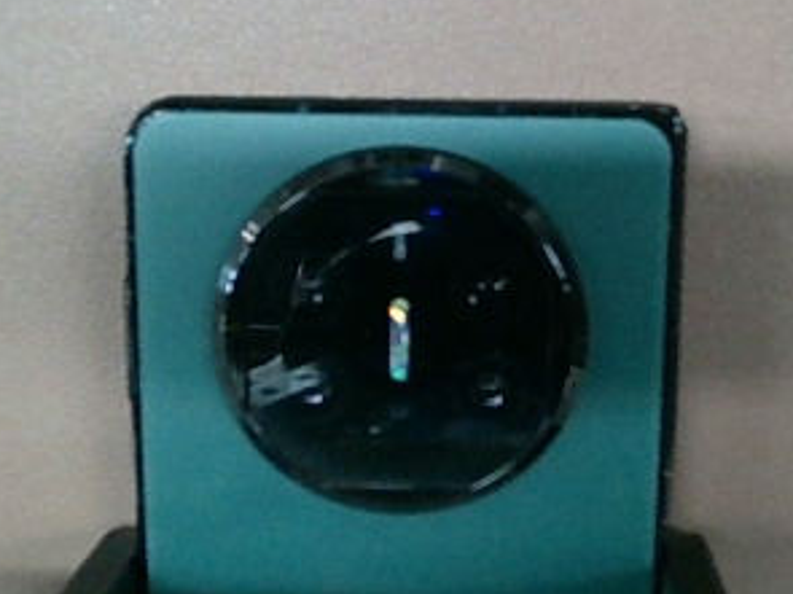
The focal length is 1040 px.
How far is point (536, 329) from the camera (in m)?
0.131
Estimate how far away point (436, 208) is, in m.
0.128
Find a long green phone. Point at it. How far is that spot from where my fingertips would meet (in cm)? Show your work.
Where the fingertips would meet: at (411, 576), depth: about 16.4 cm
Long green phone: at (401, 463), depth: about 13.3 cm
Forward = object depth - fingertip depth = 13.3 - 16.4 = -3.1 cm
Right of the fingertips: about 0.1 cm
Down from the fingertips: about -2.6 cm
Total distance = sqrt(forward^2 + right^2 + down^2) = sqrt((-3.1)^2 + 0.1^2 + (-2.6)^2) = 4.0 cm
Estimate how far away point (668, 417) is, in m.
0.138
